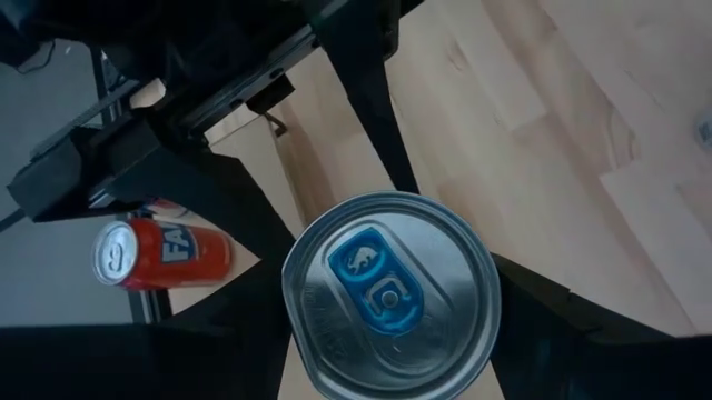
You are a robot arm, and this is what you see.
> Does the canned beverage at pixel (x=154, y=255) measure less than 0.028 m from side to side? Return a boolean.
False
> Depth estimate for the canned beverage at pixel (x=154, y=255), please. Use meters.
0.325
